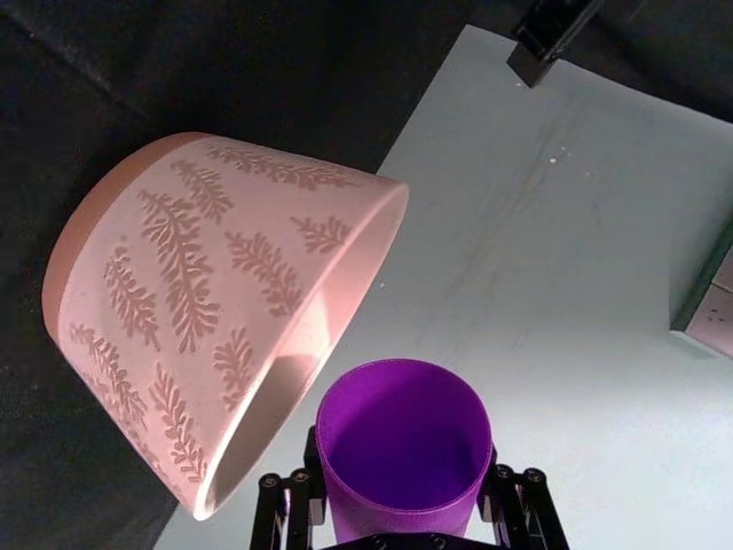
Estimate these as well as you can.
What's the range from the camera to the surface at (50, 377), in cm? 17 cm or so.
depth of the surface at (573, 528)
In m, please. About 0.70 m.
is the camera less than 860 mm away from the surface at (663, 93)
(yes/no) yes
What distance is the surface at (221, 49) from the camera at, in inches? Around 6 in.
